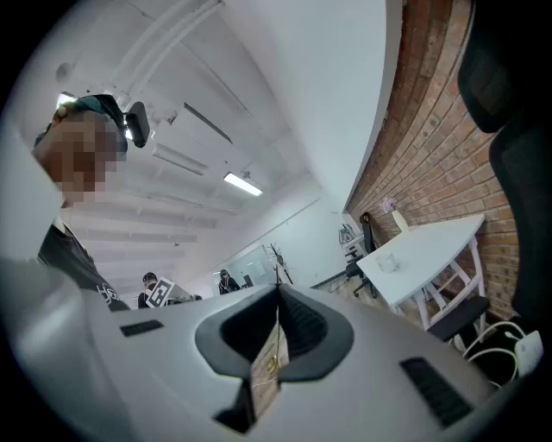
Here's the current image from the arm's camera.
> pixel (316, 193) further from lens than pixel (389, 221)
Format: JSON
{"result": true}
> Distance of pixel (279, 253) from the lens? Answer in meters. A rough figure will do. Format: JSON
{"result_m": 3.9}
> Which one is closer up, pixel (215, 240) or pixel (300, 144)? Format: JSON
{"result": "pixel (300, 144)"}
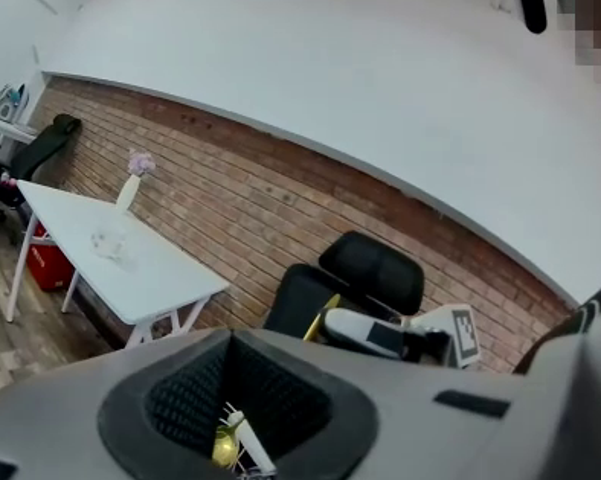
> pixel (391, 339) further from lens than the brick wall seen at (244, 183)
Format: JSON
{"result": false}
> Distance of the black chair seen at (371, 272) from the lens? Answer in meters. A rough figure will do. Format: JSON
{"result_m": 0.8}
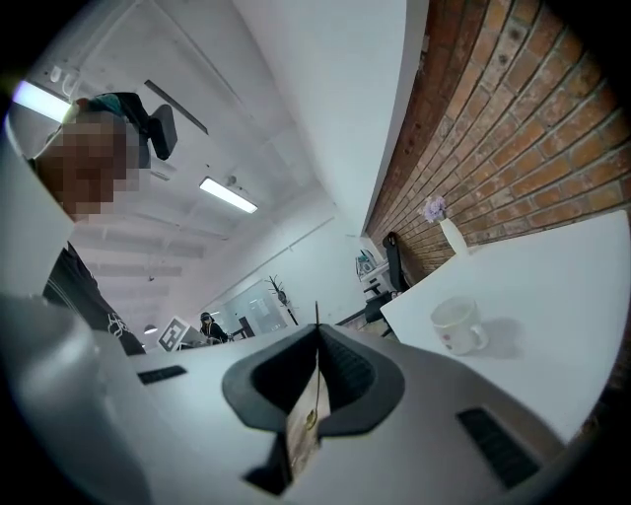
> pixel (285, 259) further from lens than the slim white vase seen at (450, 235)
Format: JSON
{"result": true}
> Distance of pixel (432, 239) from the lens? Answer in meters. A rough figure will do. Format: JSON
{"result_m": 1.0}
